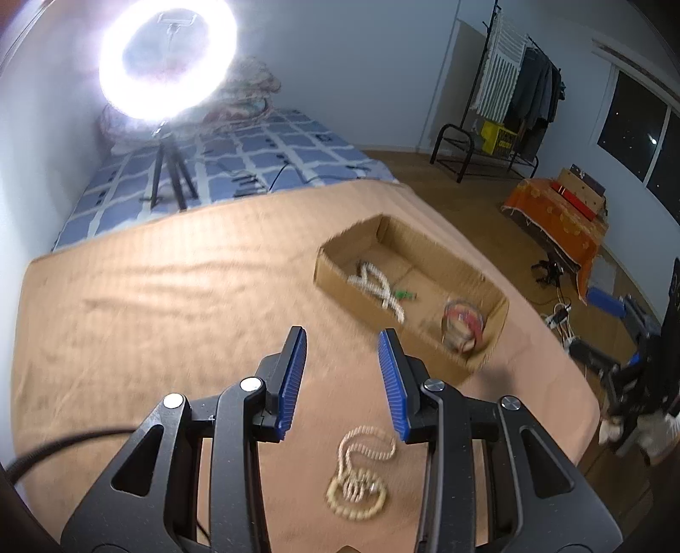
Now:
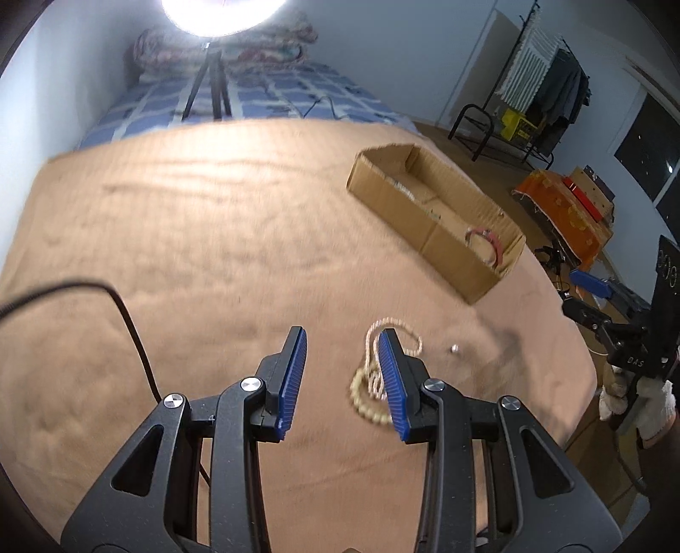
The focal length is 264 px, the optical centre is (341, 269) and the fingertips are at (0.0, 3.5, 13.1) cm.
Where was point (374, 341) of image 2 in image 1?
[346, 452]
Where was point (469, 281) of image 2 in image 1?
[444, 374]
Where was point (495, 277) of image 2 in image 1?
[467, 371]
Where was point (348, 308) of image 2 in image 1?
[320, 423]
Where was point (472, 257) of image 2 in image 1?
[443, 357]
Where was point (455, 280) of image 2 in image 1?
[431, 372]
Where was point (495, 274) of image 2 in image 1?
[469, 370]
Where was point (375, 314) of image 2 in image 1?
[347, 425]
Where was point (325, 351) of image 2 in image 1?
[301, 465]
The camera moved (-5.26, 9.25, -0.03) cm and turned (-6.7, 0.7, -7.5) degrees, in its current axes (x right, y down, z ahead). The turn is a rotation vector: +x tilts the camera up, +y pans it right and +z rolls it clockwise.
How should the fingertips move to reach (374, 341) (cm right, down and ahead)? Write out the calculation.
Same point in image 1: (346, 452)
Lens distortion: too large to triangulate
Depth ~ 25.0 cm
Right of the camera ~ 3.3 cm
Down from the camera ~ 7.1 cm
From the fingertips = (right, down, depth) - fingertips = (3.3, 7.1, 25.0) - (0.0, 3.5, 13.1) = (3.3, 3.6, 11.9) cm
Is that point where the fingertips would close? no
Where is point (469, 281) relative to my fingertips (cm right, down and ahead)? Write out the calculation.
Same point in image 1: (444, 374)
Lens distortion: too large to triangulate
Depth ~ 29.9 cm
Right of the camera ~ 15.9 cm
Down from the camera ~ 1.5 cm
From the fingertips = (right, down, depth) - fingertips = (15.9, 1.5, 29.9) - (0.0, 3.5, 13.1) = (15.9, -2.0, 16.8) cm
Is that point where the fingertips would close? no
